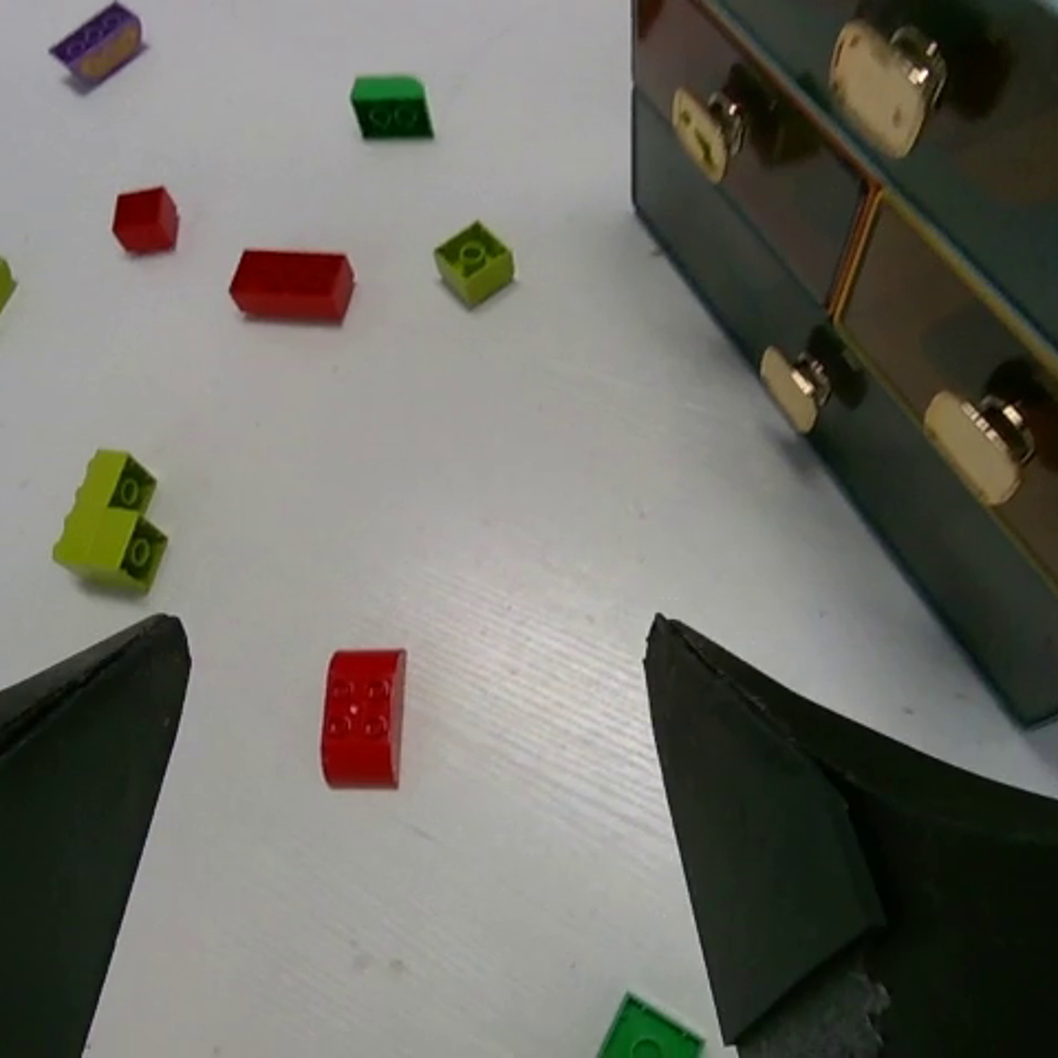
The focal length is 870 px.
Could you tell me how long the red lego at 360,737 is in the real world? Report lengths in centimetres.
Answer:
Roughly 5.9 centimetres.
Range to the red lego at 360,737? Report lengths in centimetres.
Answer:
Roughly 37.5 centimetres.
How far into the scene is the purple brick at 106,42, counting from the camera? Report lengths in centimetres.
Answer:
Roughly 60.4 centimetres.
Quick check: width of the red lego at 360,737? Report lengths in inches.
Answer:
Roughly 1.3 inches.
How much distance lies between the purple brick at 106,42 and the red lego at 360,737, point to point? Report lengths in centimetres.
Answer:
Roughly 53.5 centimetres.
